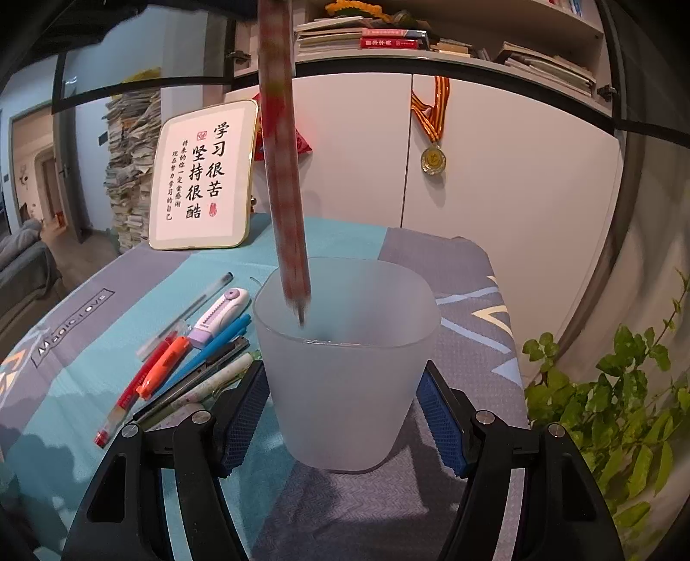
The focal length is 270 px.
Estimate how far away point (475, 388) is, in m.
0.175
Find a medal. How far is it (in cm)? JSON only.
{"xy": [432, 160], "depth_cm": 48.1}
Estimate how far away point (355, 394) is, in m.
0.089
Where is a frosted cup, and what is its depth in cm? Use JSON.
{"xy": [349, 367], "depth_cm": 8.3}
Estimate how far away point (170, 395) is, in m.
0.150
